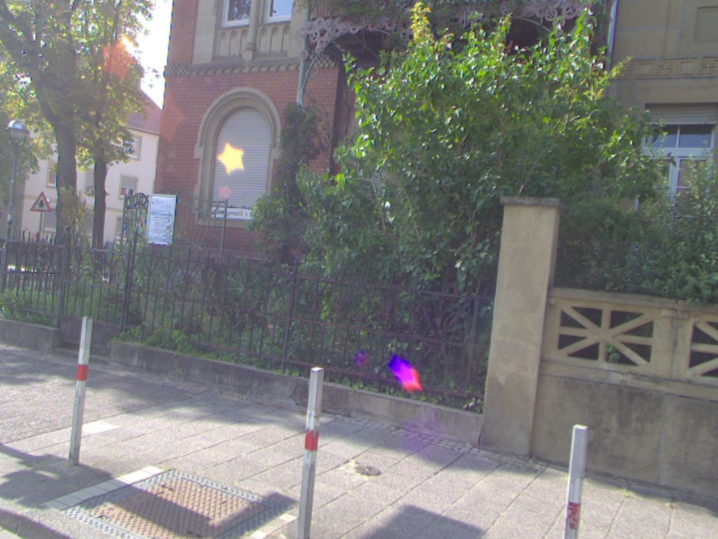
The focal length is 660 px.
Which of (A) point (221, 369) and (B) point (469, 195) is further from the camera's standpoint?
(A) point (221, 369)

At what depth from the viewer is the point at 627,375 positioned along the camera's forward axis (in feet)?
17.7

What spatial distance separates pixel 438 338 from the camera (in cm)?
611

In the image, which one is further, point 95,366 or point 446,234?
point 95,366

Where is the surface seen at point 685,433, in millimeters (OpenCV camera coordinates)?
(2399, 1171, 5166)

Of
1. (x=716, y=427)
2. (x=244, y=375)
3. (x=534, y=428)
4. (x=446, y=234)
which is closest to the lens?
(x=716, y=427)

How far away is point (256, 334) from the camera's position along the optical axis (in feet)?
27.8

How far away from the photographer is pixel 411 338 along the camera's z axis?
6.10m

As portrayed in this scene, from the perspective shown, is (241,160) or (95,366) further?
(241,160)

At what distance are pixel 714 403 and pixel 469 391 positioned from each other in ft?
5.88

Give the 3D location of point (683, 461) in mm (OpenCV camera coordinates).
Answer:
(2385, 1372, 5168)

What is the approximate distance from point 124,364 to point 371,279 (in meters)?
2.98

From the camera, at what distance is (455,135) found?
6.22 m

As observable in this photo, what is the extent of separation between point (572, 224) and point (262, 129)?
826cm

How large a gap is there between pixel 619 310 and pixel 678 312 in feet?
1.30

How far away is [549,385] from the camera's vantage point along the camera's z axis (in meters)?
5.54

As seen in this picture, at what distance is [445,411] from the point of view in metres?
5.84

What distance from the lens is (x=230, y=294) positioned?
9323 mm

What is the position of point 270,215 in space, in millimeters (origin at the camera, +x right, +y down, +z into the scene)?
(-1417, -829, 10489)

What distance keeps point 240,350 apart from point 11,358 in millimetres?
2893

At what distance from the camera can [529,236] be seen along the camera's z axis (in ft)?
18.4

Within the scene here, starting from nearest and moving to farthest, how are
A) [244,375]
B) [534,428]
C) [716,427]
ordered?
[716,427], [534,428], [244,375]

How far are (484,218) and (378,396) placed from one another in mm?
1834
